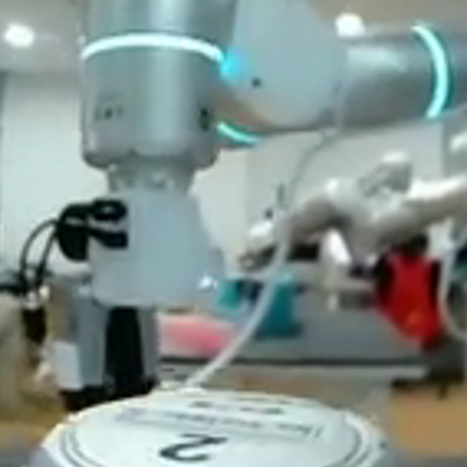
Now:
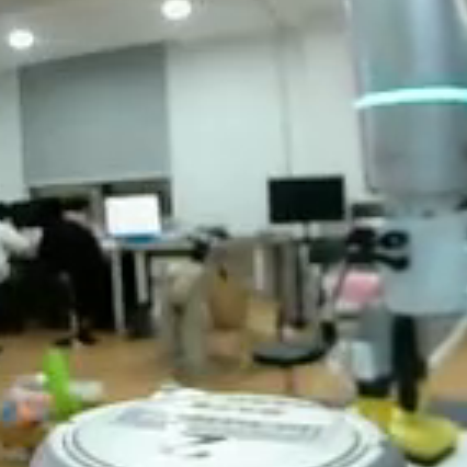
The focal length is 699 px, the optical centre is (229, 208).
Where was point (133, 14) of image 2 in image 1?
out of view
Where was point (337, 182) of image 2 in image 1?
hidden
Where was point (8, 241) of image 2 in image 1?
out of view
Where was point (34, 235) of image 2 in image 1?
out of view
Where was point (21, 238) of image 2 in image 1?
out of view
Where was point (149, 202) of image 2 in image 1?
out of view
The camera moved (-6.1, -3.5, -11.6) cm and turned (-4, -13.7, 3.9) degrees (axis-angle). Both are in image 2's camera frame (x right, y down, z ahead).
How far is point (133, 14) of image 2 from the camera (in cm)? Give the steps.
Match in image 1: out of view, so can't triangulate
Estimated depth ≈ 502.2 cm
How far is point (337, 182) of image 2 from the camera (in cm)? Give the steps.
Match in image 1: hidden, so can't triangulate
Estimated depth ≈ 504.7 cm
